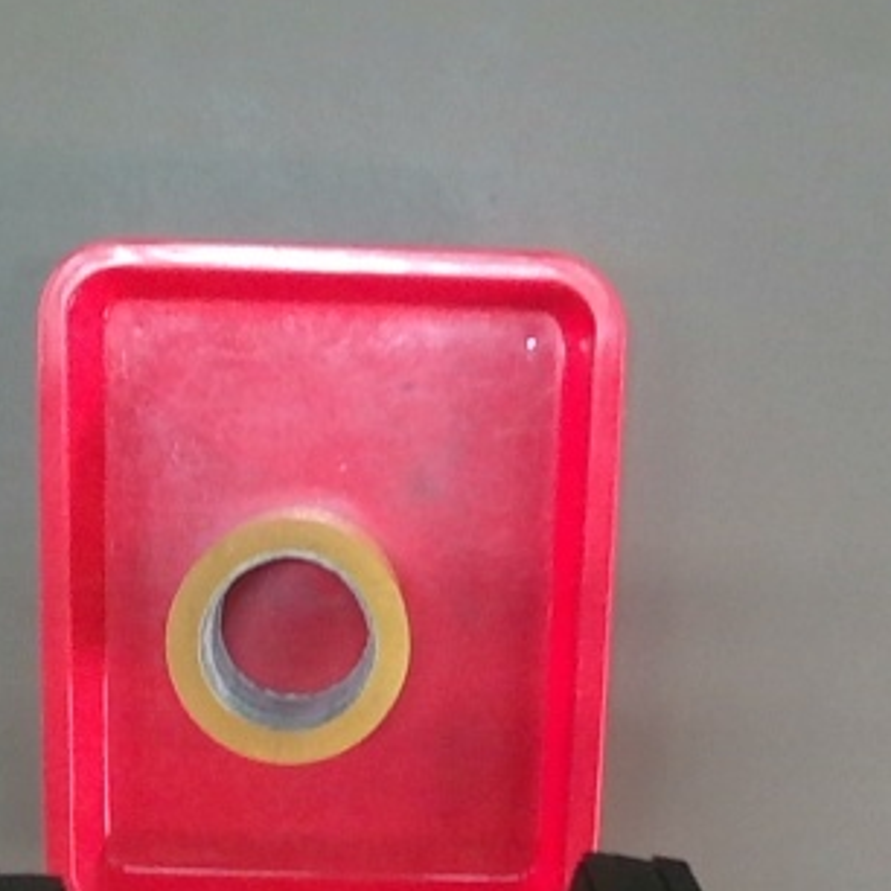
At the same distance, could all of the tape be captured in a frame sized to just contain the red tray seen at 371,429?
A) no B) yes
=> B
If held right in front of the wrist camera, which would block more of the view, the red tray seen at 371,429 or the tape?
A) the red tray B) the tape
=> A
